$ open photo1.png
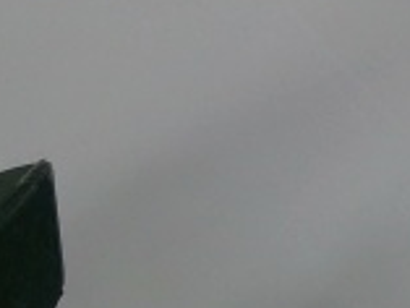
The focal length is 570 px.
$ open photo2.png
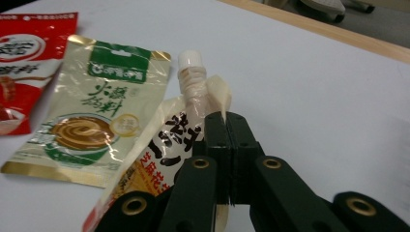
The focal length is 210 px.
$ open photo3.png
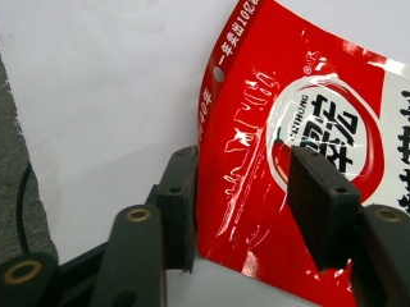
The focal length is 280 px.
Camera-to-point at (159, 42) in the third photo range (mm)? 164 millimeters
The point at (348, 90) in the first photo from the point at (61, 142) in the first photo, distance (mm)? 106 millimeters
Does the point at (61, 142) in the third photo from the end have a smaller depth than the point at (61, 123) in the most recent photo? No
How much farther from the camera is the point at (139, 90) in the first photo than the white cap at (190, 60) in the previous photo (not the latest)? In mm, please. 51 millimeters
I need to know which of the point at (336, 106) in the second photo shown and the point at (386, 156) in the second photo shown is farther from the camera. The point at (336, 106) in the second photo shown
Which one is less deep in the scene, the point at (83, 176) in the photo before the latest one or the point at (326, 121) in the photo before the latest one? The point at (83, 176) in the photo before the latest one
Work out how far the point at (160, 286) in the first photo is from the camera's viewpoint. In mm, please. 168 millimeters
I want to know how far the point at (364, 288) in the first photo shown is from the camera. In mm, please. 156 millimeters
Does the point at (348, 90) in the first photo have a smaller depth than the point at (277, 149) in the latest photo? No
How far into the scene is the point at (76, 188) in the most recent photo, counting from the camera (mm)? 121 millimeters
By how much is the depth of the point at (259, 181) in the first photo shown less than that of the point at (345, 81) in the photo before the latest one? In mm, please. 92 millimeters
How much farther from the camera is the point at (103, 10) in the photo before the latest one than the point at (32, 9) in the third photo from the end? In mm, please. 116 millimeters
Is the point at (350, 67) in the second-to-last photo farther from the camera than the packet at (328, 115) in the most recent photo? Yes
